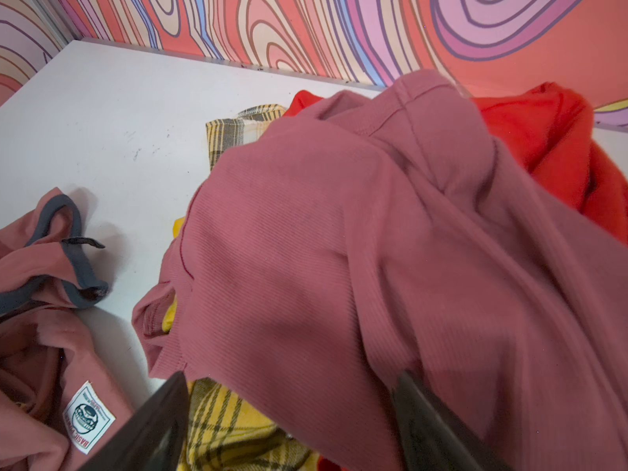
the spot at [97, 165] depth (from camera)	35.3 cm
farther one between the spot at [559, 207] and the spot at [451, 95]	the spot at [451, 95]
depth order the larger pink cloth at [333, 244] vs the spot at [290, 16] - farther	the spot at [290, 16]
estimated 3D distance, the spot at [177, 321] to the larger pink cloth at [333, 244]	12.5 cm
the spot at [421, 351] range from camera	9.7 cm
